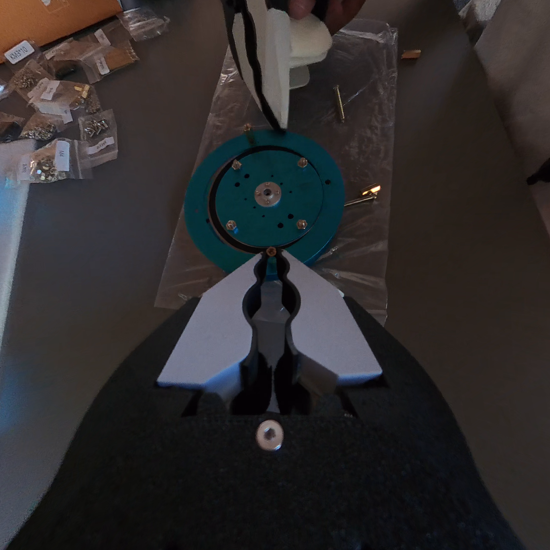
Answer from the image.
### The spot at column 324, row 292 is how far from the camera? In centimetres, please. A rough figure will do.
10 centimetres

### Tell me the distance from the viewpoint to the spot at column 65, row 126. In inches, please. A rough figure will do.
10 inches

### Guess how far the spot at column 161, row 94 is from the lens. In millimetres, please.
243 millimetres

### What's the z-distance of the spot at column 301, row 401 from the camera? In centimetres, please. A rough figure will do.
16 centimetres

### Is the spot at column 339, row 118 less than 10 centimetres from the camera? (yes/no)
no

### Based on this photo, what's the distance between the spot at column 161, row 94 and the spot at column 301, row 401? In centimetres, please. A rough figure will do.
32 centimetres

